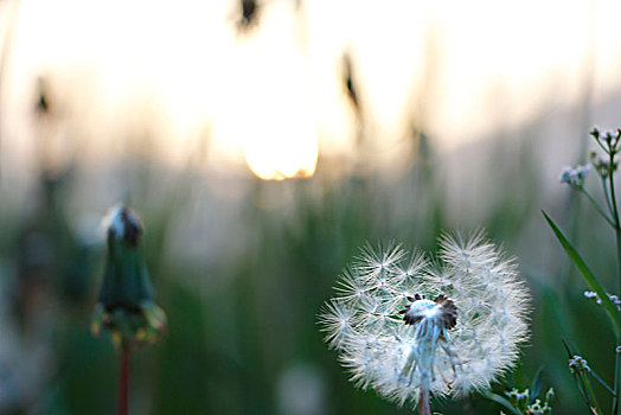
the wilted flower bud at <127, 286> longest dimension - 3.5 centimeters.
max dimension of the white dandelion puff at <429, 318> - 4.0 centimeters.
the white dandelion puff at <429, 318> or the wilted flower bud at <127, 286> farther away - The wilted flower bud.
